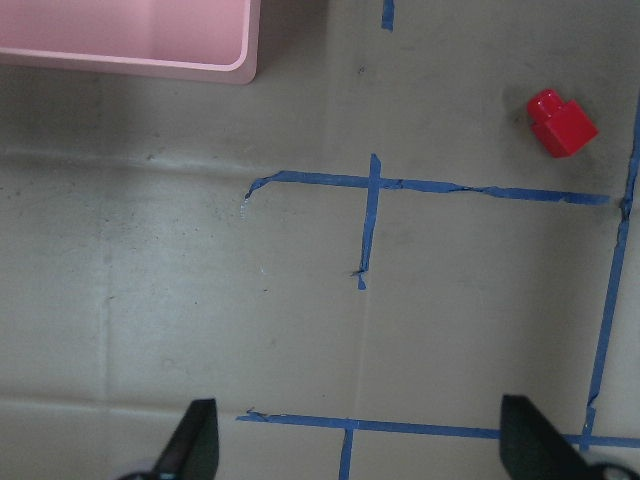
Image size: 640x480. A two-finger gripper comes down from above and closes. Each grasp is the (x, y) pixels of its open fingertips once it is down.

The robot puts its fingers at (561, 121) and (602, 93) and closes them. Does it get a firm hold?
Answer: No

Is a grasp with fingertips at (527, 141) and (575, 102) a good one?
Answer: Yes

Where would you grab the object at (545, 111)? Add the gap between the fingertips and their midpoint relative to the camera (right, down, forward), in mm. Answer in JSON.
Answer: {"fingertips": [[522, 89], [569, 162]], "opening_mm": 79, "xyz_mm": [201, -102, 418]}

